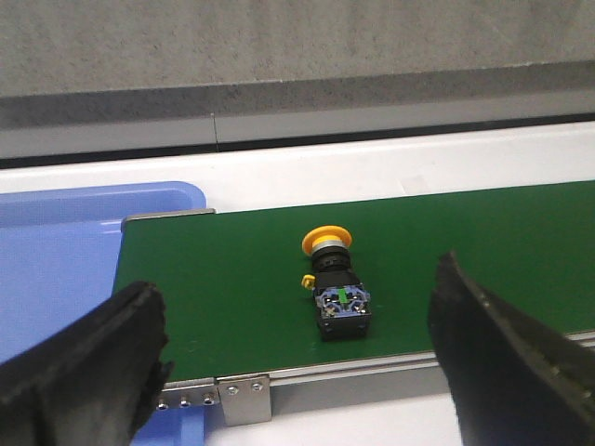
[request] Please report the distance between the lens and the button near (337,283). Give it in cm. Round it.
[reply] about 31 cm
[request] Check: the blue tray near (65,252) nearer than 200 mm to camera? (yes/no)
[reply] no
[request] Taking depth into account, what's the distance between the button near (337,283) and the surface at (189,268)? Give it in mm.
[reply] about 121 mm
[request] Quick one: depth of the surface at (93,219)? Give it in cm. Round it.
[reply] about 48 cm
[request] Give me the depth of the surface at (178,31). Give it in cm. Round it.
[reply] about 60 cm
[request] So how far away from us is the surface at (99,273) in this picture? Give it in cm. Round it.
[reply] about 43 cm
